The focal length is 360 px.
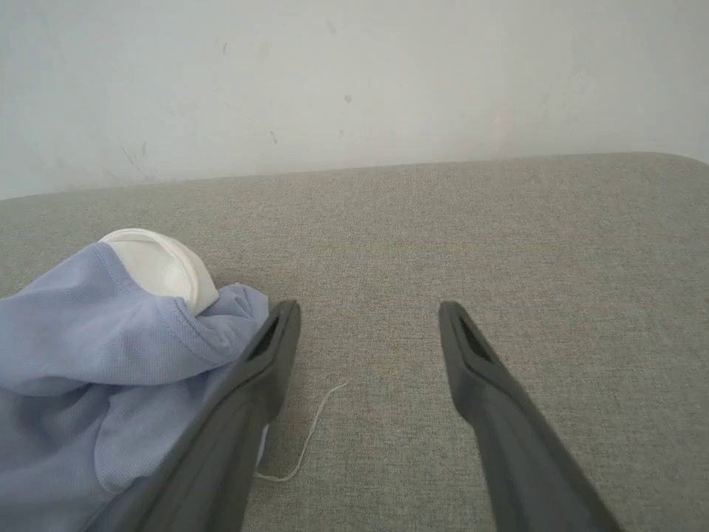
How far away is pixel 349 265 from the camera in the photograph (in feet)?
0.981

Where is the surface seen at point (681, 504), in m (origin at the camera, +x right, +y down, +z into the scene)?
(0.160, 0.117, 0.164)

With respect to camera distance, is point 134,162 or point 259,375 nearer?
point 259,375

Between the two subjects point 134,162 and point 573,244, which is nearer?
point 573,244

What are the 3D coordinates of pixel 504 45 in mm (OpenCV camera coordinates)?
(183, -269, 429)

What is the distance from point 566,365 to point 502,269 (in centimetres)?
8.5

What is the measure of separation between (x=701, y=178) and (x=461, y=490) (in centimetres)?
41.4

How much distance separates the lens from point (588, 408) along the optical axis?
0.651 feet

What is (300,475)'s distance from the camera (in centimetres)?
19.8

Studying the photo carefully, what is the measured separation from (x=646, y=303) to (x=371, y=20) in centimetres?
41.5

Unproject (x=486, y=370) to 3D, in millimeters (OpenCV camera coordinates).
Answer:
(30, 24, 82)

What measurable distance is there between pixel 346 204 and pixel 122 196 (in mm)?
296

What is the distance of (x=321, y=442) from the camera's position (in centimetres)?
20.7

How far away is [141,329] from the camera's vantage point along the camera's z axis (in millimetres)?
167

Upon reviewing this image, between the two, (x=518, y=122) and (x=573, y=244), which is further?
(x=518, y=122)

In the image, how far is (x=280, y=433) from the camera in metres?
0.213

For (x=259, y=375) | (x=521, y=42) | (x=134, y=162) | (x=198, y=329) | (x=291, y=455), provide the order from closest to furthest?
(x=259, y=375) → (x=198, y=329) → (x=291, y=455) → (x=521, y=42) → (x=134, y=162)

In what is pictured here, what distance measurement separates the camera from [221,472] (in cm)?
6.2

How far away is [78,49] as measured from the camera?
1.630ft

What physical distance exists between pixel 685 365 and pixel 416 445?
174mm

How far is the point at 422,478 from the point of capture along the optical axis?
0.189 metres

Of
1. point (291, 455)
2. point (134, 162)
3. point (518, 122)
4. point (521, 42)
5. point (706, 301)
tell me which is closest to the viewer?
point (291, 455)

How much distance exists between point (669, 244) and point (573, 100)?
27.4 centimetres
